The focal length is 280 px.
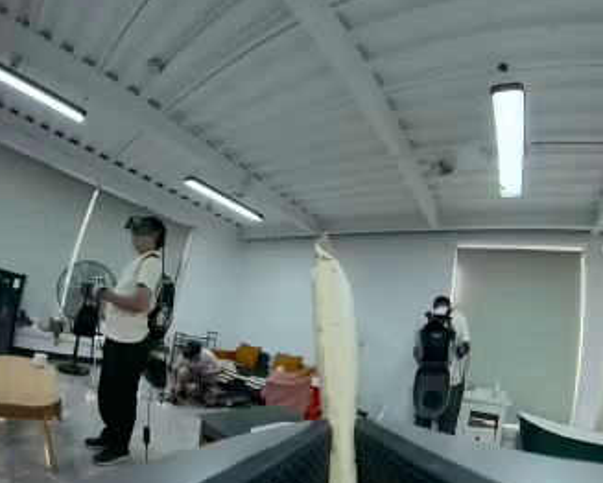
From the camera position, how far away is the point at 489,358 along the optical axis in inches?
101.21

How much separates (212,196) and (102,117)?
1.564 meters

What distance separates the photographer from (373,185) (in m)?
3.150

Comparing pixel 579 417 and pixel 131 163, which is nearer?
pixel 579 417

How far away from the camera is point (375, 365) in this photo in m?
3.258

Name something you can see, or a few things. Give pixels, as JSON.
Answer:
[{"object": "tube", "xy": [332, 367]}]

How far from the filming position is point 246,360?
4228 mm

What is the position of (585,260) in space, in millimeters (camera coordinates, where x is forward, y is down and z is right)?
(2249, 91, 3219)

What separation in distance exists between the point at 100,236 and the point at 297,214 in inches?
116.39

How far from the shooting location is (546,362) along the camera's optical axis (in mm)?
2187

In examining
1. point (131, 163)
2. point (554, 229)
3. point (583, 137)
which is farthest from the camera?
point (131, 163)

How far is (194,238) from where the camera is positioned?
4875 millimetres

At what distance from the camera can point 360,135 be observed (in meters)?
2.417

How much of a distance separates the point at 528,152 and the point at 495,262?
155.3 centimetres

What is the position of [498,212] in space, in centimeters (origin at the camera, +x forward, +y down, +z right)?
(284.9, -41.3, 230.9)

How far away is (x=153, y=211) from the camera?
442.7 cm

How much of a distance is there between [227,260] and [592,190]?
5.523 metres

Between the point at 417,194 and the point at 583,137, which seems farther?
the point at 417,194
